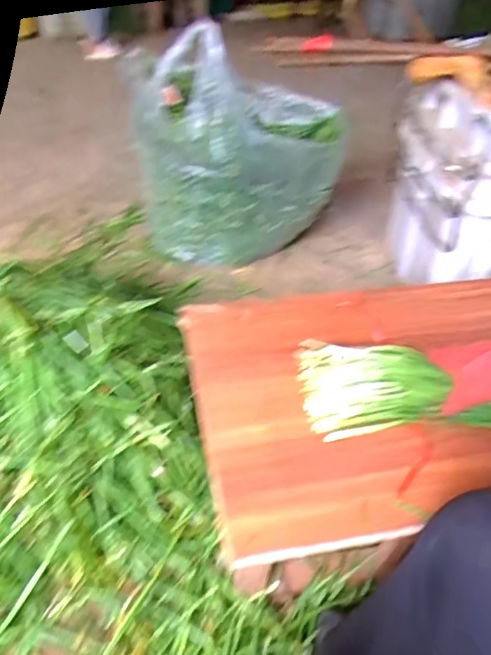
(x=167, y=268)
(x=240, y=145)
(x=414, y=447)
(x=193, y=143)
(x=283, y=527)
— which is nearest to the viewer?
(x=283, y=527)

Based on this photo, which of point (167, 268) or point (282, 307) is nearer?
point (282, 307)

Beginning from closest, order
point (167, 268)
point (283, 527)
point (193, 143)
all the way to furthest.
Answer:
point (283, 527) < point (193, 143) < point (167, 268)

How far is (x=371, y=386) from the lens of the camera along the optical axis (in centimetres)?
58.2

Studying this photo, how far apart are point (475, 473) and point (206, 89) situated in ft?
2.839

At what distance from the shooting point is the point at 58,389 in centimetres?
69.2

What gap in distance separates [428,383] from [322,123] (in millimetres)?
789

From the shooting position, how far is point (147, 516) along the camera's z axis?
0.719m

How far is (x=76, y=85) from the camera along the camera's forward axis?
5.894ft

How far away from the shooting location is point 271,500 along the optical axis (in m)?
0.511

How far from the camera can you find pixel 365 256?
141.9cm

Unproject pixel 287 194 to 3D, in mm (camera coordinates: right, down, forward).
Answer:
(106, -331, 1214)

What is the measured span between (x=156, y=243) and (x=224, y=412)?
857 millimetres

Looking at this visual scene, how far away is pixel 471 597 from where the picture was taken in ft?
1.044

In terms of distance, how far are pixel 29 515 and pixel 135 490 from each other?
0.147 metres

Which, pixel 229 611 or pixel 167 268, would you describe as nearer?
pixel 229 611

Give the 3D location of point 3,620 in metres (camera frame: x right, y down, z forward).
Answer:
(-0.326, 0.395, 0.658)

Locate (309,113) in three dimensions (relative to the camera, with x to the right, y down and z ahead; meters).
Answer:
(0.154, -0.513, 1.167)

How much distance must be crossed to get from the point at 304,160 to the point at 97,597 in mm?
941

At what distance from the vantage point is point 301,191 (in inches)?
48.13

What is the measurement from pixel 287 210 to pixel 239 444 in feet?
2.707

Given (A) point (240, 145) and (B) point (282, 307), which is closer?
(B) point (282, 307)

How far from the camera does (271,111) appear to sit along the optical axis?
1.178 metres
